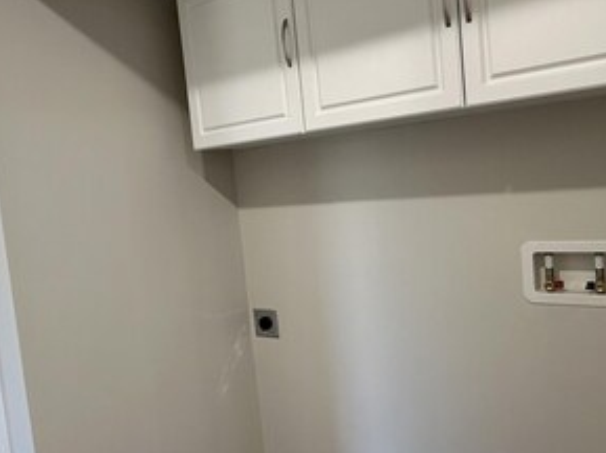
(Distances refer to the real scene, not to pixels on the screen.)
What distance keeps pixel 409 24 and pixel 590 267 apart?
808mm

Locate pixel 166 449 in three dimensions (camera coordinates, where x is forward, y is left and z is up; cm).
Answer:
(184, 48, -78)

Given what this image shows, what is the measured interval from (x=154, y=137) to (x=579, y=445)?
5.32 feet

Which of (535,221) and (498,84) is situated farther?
(535,221)

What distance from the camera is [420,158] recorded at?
5.54ft

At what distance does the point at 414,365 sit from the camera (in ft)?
5.93

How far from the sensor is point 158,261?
72.3 inches

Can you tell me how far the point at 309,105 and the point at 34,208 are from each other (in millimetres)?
836

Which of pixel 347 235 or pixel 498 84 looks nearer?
pixel 498 84

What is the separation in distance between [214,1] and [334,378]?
4.56 ft

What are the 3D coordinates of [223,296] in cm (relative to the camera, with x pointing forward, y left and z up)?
(208, 32, -28)

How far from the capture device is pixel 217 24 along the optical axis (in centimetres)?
173

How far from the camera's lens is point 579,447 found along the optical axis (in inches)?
60.9

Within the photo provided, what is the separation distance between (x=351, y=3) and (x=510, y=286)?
92 cm

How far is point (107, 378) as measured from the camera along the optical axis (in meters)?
1.65

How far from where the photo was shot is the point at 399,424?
6.15 ft

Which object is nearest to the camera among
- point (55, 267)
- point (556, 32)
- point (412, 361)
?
point (556, 32)

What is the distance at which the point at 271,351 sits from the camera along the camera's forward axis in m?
2.17

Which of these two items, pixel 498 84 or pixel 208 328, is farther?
pixel 208 328

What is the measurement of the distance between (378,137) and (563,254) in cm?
65

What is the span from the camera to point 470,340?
5.52 feet

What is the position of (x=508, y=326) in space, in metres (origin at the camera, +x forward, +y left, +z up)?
(1.61, -0.60, -0.29)

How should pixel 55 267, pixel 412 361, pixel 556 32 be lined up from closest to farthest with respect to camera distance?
1. pixel 556 32
2. pixel 55 267
3. pixel 412 361
